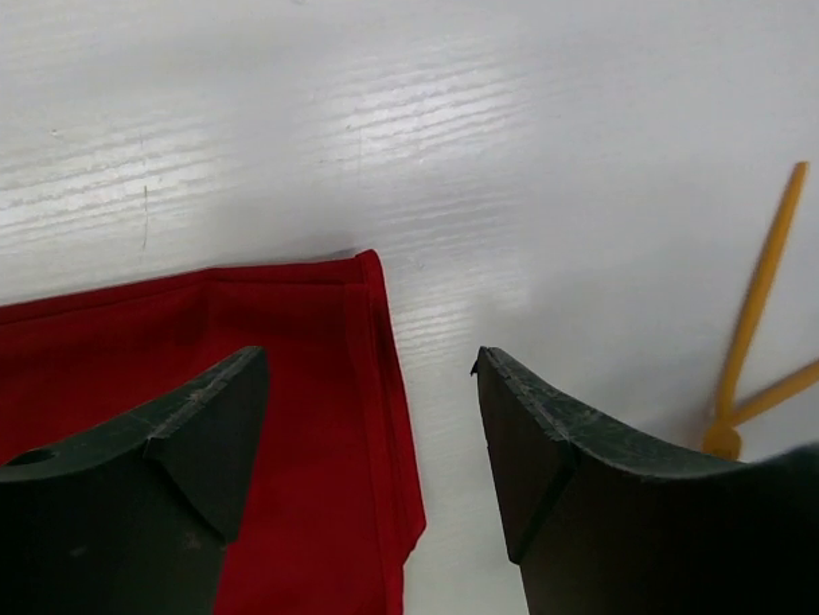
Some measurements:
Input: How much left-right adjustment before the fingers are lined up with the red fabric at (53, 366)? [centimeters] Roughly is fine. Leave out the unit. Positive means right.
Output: -12
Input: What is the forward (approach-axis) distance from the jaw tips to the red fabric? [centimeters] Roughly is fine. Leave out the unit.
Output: 2
